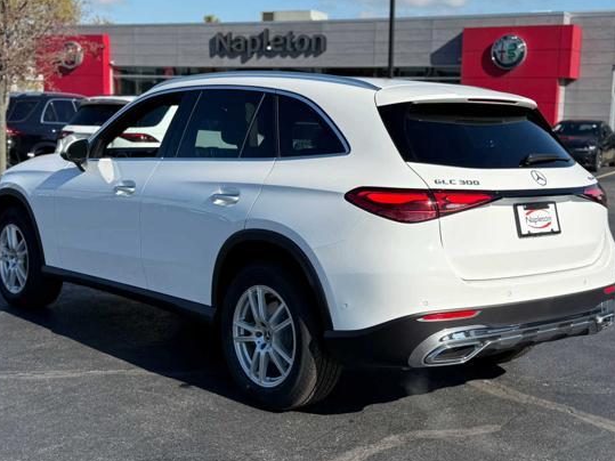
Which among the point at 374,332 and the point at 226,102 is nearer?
the point at 374,332

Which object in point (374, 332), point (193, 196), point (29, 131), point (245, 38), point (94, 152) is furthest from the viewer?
point (245, 38)

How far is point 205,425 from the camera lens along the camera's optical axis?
4335 mm

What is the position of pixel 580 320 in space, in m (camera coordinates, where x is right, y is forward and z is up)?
(1.45, 4.47, -0.48)

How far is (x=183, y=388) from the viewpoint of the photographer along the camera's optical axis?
4927 mm

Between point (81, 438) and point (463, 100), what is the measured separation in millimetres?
2598

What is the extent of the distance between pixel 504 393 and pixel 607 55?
3281 cm

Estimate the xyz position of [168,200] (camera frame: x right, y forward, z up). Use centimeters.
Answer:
(-84, 507, 18)

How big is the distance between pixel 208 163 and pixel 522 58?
3180cm

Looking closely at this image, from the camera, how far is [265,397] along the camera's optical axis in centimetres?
454

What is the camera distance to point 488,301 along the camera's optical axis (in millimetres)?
4074

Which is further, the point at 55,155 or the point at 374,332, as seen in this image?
the point at 55,155

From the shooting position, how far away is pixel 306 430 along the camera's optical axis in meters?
4.30

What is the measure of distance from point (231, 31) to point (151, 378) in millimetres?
36542

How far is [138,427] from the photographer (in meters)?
4.29

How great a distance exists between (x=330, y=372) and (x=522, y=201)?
1312mm

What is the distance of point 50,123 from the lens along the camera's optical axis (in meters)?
15.1

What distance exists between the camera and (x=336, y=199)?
4.11 meters

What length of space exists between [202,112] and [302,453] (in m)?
2.25

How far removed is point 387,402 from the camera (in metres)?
4.76

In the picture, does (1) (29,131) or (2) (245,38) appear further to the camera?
(2) (245,38)

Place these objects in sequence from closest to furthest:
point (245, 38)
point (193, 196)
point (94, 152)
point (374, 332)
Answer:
1. point (374, 332)
2. point (193, 196)
3. point (94, 152)
4. point (245, 38)

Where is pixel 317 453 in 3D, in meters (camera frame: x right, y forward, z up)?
(0.05, 4.01, -1.07)
